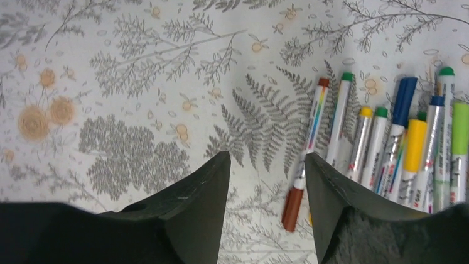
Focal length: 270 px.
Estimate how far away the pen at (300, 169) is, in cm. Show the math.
Actual size ≈ 14.0 cm
Opposite edges: (286, 229), (323, 77)
Apparent size = √((323 − 286)² + (229 − 77)²) = 156 px
Depth = focal length × actual size / apparent size = 270 × 14.0 / 156 = 24.2 cm
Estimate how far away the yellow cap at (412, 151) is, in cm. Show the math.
Actual size ≈ 4.2 cm
Opposite edges: (409, 171), (418, 120)
Apparent size = √((418 − 409)² + (171 − 120)²) = 52 px
Depth = focal length × actual size / apparent size = 270 × 4.2 / 52 = 21.8 cm
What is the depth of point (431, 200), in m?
0.224
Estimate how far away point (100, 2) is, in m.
0.272
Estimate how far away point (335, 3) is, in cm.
23.3
